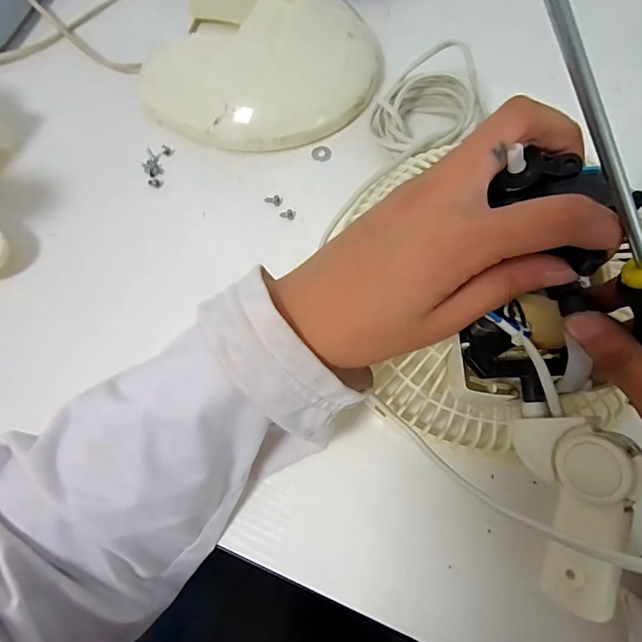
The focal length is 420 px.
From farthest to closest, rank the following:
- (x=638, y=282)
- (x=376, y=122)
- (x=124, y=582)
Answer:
(x=376, y=122) → (x=124, y=582) → (x=638, y=282)

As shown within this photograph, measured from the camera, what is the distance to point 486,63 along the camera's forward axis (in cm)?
38.2

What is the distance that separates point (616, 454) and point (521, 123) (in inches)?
5.37

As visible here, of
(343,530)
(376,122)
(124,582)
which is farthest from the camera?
(343,530)

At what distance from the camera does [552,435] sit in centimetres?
19.0

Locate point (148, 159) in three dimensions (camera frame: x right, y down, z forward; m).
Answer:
(-0.139, -0.131, 0.353)

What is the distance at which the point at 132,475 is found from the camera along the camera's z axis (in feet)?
0.61

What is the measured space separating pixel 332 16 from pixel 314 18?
0.01 metres

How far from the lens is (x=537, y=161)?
15.5 centimetres

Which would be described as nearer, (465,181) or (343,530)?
(465,181)

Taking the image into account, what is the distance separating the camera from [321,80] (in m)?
0.34

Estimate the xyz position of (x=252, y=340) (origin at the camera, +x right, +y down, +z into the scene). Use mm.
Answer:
(-28, 8, 173)

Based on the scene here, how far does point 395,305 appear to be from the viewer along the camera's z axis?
0.528ft

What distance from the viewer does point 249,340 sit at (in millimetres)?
173

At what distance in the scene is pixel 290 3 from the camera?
1.149 ft

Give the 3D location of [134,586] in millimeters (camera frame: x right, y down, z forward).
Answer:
(-98, 140, 225)

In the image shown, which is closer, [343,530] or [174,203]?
[174,203]

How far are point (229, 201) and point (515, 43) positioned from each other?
31.4cm

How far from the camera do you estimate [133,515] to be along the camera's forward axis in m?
0.20

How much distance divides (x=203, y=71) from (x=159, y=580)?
1.180ft

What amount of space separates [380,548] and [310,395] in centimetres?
25.7

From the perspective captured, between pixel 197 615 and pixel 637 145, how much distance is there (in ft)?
1.83

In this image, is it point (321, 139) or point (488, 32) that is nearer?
point (321, 139)
